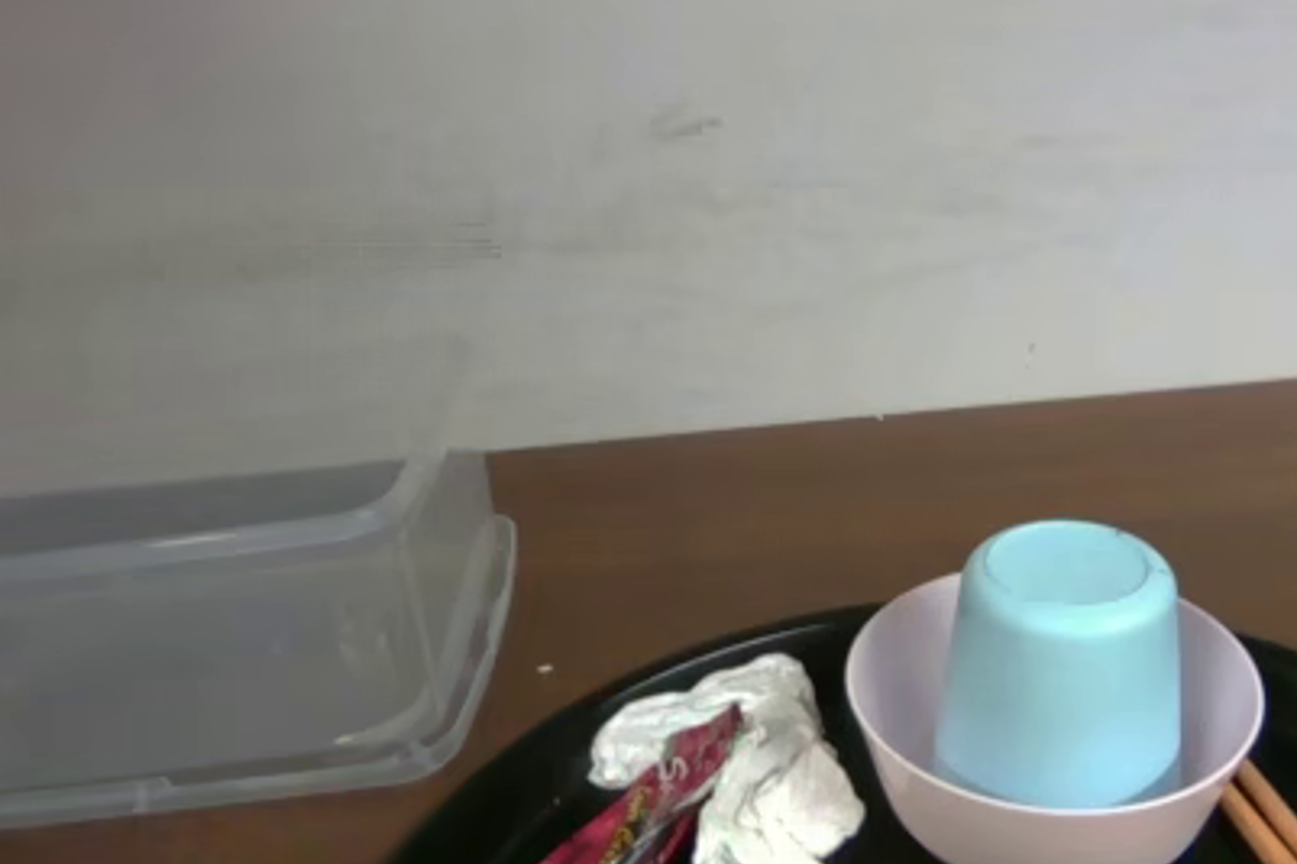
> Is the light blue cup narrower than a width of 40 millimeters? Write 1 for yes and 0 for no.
0
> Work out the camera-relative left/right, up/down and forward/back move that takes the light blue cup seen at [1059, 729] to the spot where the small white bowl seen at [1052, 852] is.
1 millimeter to the left, 33 millimeters down, 1 millimeter forward
